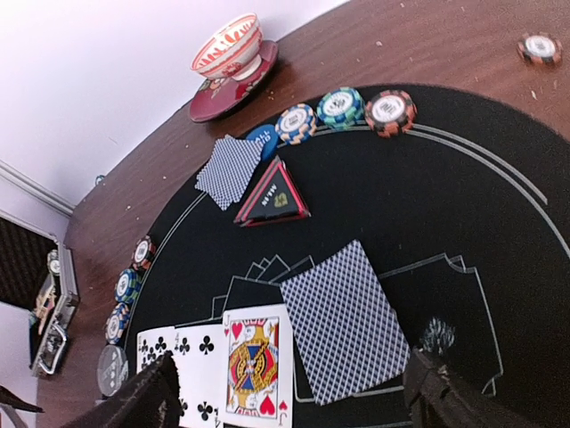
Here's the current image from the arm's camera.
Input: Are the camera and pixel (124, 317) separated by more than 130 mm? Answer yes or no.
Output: Yes.
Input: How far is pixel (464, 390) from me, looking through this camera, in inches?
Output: 2.4 in.
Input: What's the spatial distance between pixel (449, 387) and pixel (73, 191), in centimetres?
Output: 85.5 cm.
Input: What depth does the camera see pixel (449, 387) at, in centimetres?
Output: 6.4 cm.
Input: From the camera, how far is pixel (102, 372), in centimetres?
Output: 26.4 cm.
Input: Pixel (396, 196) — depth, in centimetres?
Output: 18.9 cm.
